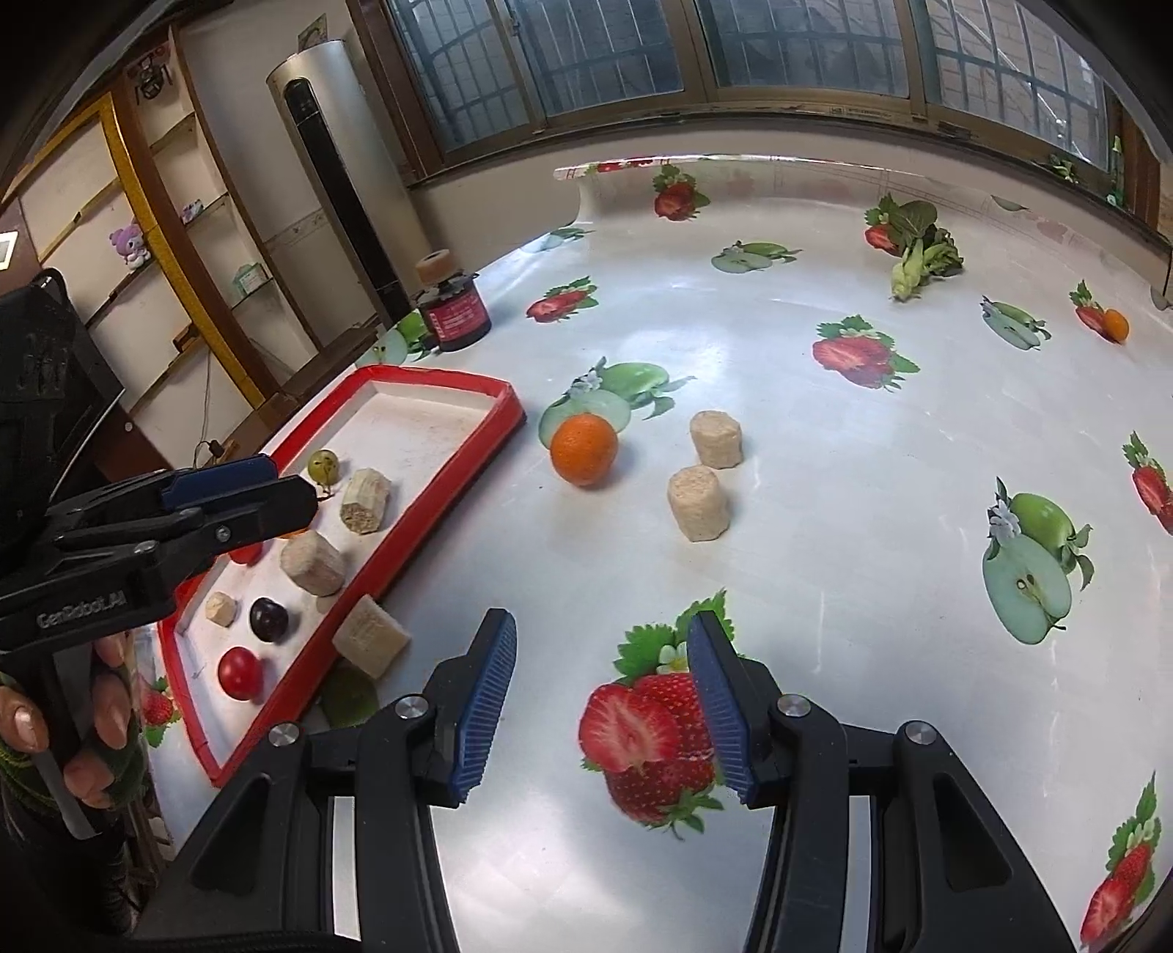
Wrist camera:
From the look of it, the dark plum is 21.0 cm from the camera.
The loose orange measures 3.2 cm across.
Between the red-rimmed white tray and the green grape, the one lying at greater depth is the green grape.
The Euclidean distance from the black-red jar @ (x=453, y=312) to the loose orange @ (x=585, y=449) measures 24.0 cm.
